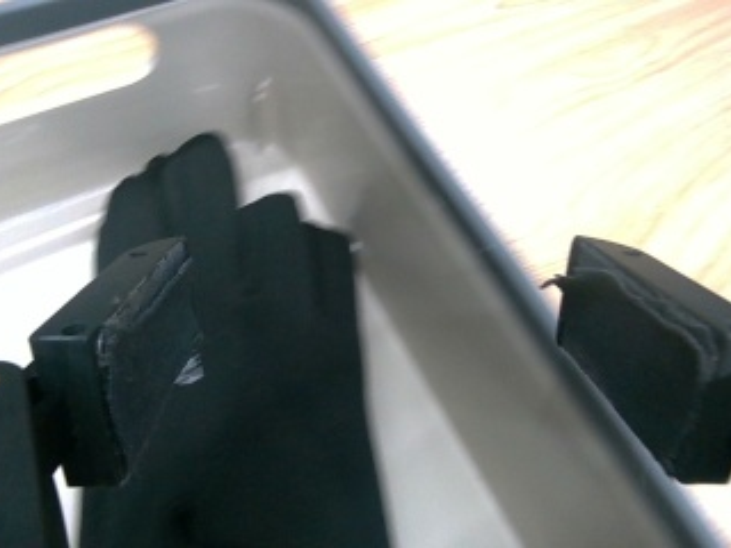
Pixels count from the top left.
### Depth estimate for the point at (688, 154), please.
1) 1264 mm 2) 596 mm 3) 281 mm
3)

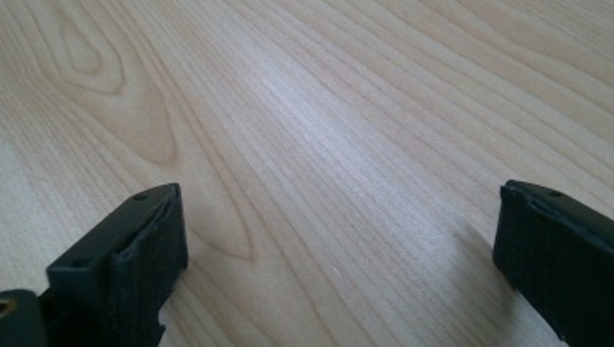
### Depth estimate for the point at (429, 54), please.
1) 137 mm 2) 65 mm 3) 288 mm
1)

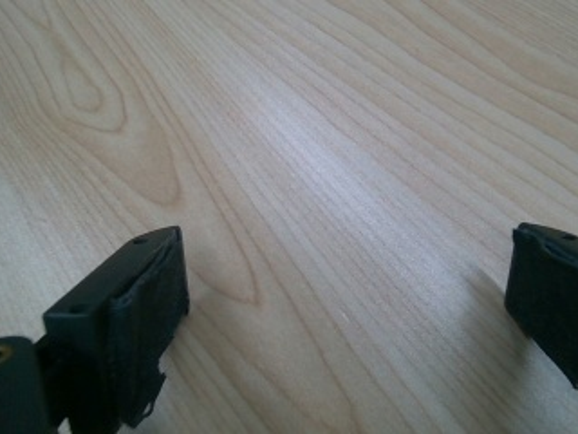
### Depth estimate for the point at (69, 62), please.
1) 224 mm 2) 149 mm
2)

